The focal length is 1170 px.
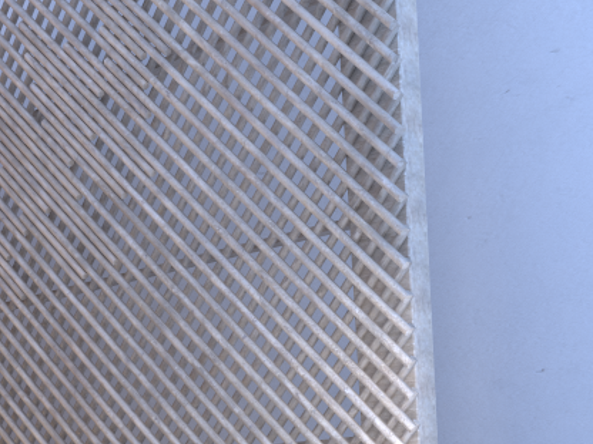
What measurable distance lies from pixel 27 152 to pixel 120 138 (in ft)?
1.92

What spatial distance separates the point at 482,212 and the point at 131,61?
156cm

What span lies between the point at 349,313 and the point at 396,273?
0.24 meters

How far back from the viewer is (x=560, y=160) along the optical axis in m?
5.08

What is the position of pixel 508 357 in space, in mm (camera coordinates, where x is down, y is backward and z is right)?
(564, -5125, 898)

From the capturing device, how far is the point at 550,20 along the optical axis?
521cm

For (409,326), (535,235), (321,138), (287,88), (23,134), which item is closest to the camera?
(409,326)

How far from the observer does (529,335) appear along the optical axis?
16.6ft

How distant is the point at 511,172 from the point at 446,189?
0.32 meters

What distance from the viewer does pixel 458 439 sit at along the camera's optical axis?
206 inches

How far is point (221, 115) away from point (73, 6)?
106 centimetres

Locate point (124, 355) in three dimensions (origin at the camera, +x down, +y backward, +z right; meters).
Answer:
(0.54, -5.08, -0.72)

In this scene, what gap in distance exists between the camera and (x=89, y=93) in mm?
5337

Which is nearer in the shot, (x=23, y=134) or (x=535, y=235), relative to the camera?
(x=535, y=235)

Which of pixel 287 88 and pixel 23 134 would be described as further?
pixel 23 134

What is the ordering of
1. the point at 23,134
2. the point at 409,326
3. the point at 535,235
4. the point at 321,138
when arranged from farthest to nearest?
the point at 321,138 > the point at 23,134 > the point at 535,235 > the point at 409,326

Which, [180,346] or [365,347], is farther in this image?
[180,346]

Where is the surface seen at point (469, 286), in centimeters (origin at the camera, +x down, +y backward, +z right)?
(28, -531, 75)

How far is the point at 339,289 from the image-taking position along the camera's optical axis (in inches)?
174

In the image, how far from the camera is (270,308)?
462 centimetres

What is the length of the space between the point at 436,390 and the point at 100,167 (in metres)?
1.74

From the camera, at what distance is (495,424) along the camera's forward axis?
5122 mm

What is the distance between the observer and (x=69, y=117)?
17.7 feet
